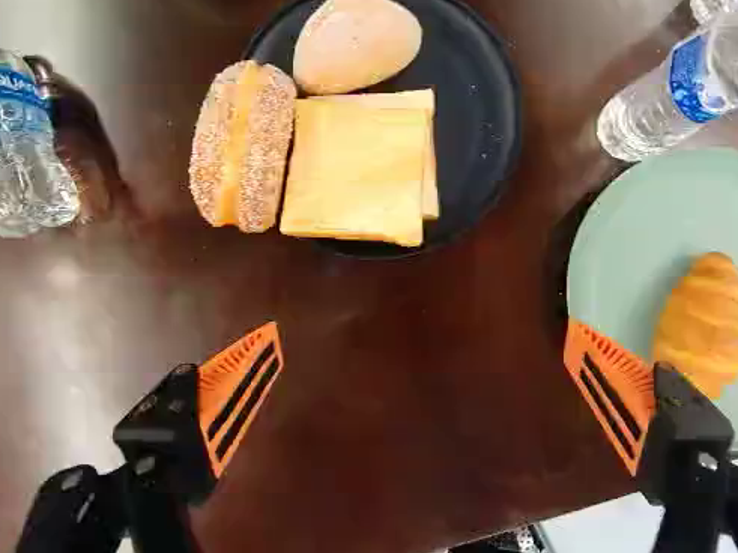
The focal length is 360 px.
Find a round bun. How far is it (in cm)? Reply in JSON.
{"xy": [358, 39], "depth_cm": 27.9}
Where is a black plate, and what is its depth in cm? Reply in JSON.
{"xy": [481, 155], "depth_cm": 32.1}
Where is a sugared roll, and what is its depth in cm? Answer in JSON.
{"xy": [244, 145], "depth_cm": 25.0}
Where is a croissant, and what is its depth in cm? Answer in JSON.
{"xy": [708, 323], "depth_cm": 27.6}
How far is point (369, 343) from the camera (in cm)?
30.7
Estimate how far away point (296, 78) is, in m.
0.296
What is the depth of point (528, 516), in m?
0.296
